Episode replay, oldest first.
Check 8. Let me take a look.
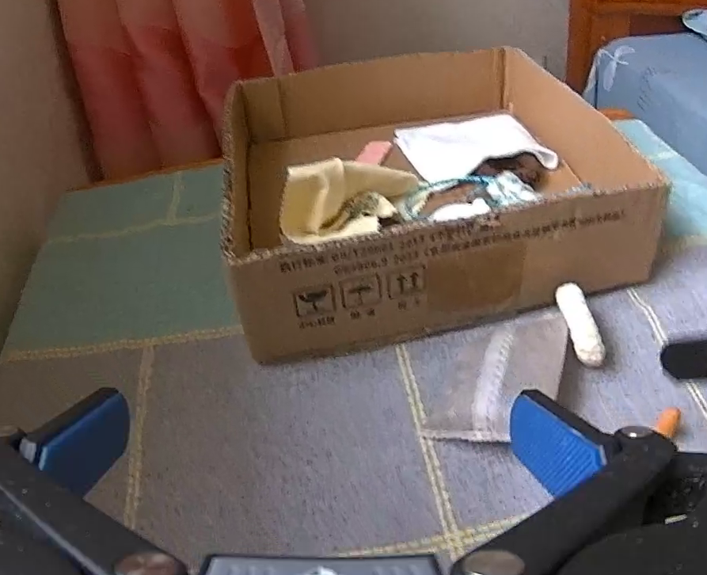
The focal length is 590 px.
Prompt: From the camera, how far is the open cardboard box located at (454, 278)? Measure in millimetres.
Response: 306

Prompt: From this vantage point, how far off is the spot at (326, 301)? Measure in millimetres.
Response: 298

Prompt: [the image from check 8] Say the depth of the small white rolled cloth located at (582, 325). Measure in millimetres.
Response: 285

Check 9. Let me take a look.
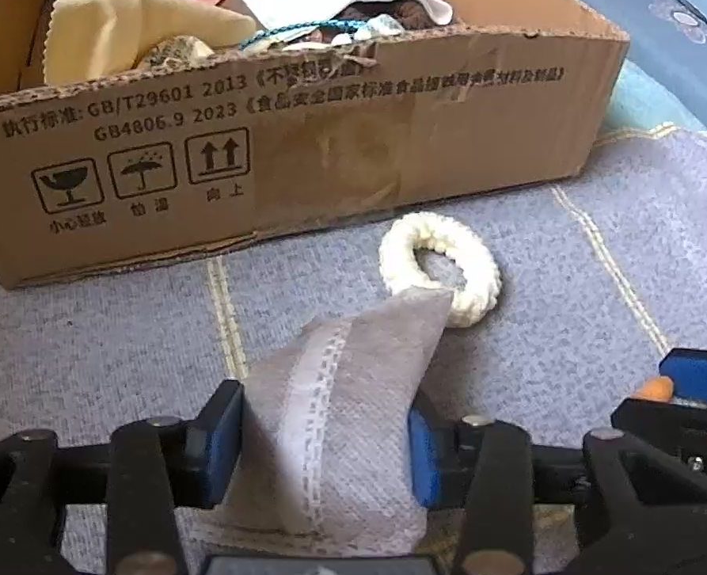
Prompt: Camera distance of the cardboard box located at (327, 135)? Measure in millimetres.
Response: 186

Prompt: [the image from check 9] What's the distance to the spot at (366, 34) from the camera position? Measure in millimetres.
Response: 242

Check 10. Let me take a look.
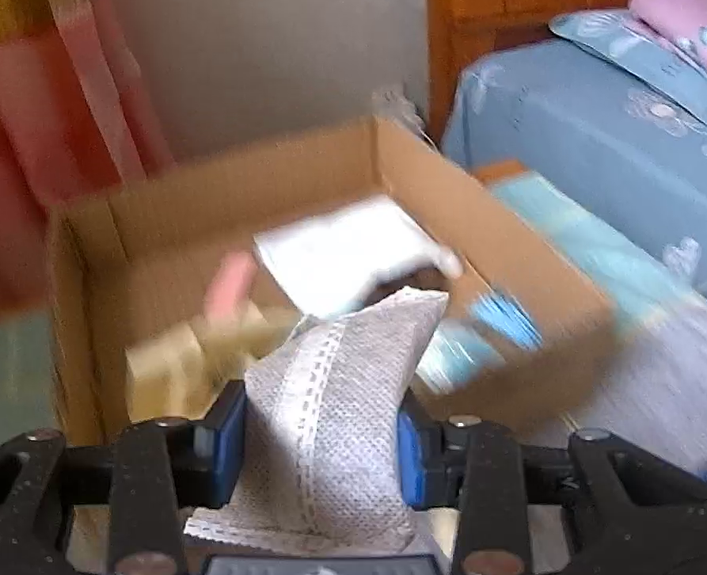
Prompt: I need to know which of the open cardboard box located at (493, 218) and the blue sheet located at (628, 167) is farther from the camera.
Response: blue sheet

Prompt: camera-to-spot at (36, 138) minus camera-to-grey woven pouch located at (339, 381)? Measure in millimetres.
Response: 425

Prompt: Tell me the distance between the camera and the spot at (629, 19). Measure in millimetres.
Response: 952

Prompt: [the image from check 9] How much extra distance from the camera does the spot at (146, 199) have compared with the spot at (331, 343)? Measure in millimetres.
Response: 38

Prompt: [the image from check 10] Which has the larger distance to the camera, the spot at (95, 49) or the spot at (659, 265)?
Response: spot at (95, 49)

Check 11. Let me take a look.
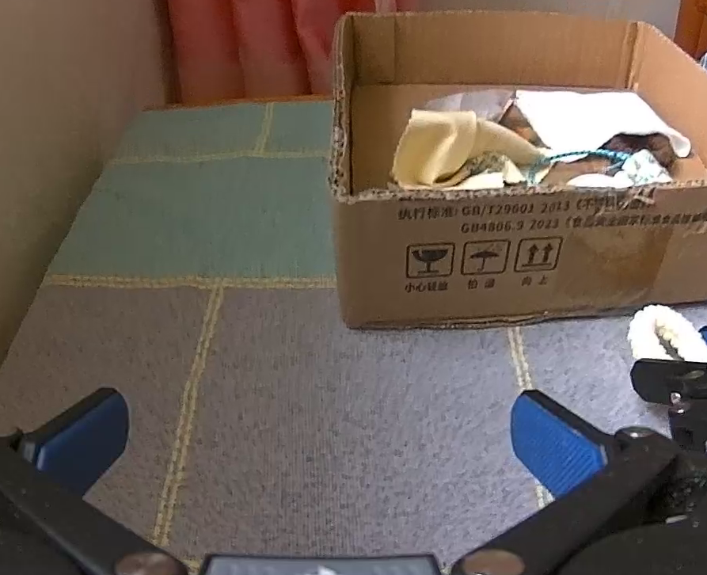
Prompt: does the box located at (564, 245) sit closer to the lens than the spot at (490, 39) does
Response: yes

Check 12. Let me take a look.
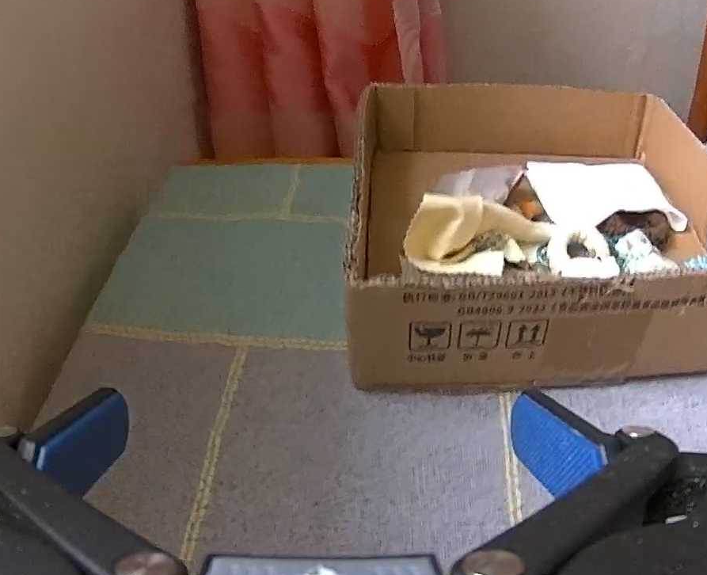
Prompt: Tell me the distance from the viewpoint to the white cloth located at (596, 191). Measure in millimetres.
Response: 411

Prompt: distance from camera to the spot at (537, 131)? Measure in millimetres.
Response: 464

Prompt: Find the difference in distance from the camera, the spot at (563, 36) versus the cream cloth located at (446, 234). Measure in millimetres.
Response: 721

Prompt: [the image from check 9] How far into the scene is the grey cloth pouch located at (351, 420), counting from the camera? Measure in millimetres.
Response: 125

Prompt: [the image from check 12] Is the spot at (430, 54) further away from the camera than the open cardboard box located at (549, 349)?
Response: yes

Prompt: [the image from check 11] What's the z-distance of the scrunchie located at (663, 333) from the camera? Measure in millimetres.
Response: 238

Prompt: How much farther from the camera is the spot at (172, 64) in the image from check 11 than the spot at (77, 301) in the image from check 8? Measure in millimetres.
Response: 306

